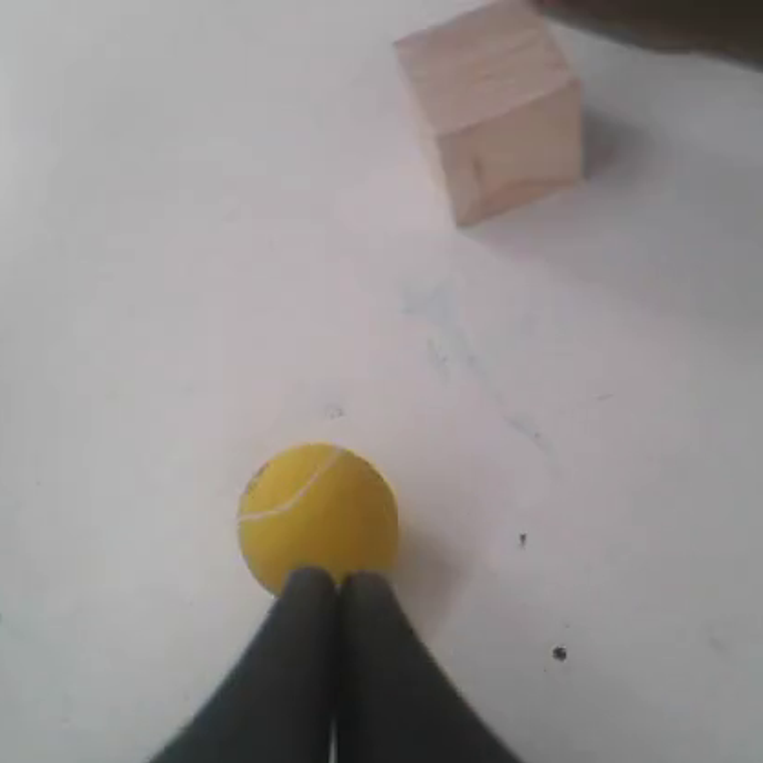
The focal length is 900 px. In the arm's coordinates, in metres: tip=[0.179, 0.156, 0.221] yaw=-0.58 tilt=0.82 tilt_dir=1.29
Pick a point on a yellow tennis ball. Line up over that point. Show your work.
Yellow tennis ball: pixel (316, 506)
Where the gripper would land: (504, 739)
Gap right in the image ≈ -0.051 m
Gap up in the image ≈ 0.069 m
Image right, in the arm's axes = (cos(yaw), sin(yaw)) = (cos(-0.58), sin(-0.58)) = (0.836, -0.548)
Image up, in the arm's axes = (-sin(yaw), cos(yaw)) = (0.548, 0.836)
Move = gap right × image right + gap up × image up = -0.051 × (0.836, -0.548) + 0.069 × (0.548, 0.836) = (-0.005, 0.086) m
Goal = tip + move = (0.179, 0.156) + (-0.005, 0.086) = (0.174, 0.242) m
Length of the move = √((-0.005)² + 0.086²) = 0.086 m
Already lined up (within 0.02 m)? 0.086 ≥ 0.02, so no
